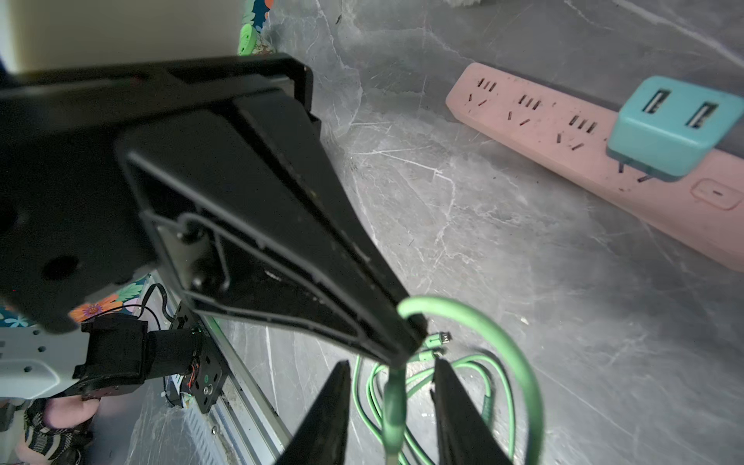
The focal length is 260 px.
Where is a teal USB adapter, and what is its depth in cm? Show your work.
Position in the image: (669, 128)
Edges: (659, 179), (690, 83)
Size in the image = √((690 − 659)² + (179 − 83)²) = 101 px
Real size ≈ 5.0 cm
Distance from the camera = focal length × real size ÷ size in the image = 260 × 5.0 ÷ 101 = 12.9 cm
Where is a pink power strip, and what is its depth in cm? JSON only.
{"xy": [563, 133], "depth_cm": 18.8}
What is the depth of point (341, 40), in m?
0.410
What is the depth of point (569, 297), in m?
0.190
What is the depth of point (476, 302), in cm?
22.4
